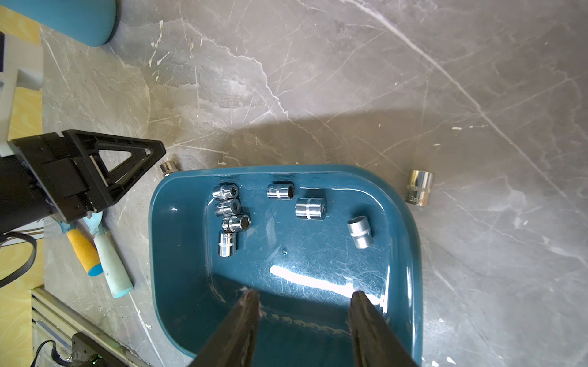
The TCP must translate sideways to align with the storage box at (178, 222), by 0.136 metres to the left.
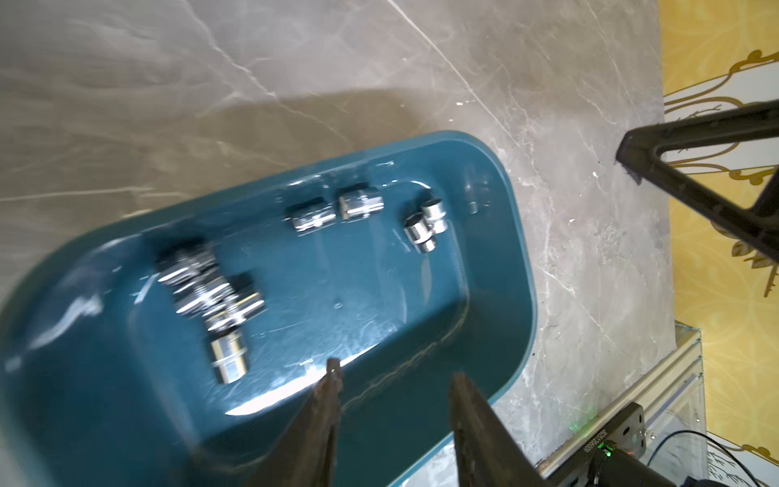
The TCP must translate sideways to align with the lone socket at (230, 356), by 0.091 metres to the left.
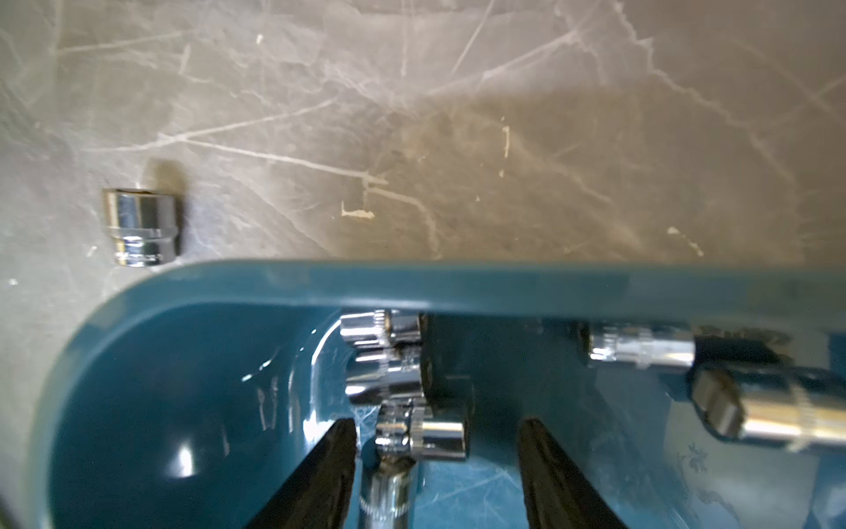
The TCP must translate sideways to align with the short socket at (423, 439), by 0.002 metres to the left.
